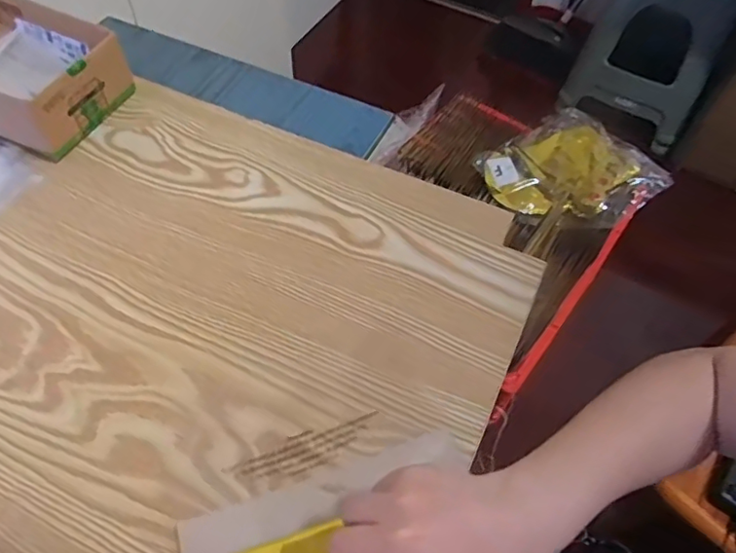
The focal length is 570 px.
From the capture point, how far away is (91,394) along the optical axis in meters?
0.423

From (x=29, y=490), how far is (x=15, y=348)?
0.384 ft

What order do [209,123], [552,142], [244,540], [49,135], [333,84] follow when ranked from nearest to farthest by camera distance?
1. [244,540]
2. [49,135]
3. [209,123]
4. [552,142]
5. [333,84]

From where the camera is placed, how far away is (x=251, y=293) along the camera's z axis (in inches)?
18.80

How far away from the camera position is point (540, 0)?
2053mm

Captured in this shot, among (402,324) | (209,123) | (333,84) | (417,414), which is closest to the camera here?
(417,414)

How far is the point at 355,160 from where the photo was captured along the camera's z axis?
1.865ft

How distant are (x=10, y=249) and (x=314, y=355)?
286mm

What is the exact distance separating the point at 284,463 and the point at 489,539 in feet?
0.502

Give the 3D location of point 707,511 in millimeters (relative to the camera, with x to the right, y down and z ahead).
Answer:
(440, 305, 737)

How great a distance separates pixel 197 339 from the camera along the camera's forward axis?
0.451m

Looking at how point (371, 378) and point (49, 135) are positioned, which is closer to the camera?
point (371, 378)

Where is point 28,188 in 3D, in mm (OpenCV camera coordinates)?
(-318, -83, 533)

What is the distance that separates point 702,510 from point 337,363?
593mm

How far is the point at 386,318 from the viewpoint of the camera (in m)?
0.470

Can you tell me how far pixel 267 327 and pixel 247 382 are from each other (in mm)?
49

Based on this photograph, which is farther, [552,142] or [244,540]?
[552,142]

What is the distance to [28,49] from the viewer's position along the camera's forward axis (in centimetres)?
60.6

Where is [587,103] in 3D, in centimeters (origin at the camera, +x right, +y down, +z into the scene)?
(72.6, -57.2, 188.0)

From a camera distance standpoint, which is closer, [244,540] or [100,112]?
[244,540]

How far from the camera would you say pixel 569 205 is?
863 millimetres

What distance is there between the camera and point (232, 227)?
1.703 feet

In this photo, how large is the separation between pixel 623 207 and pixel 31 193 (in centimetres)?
76.1
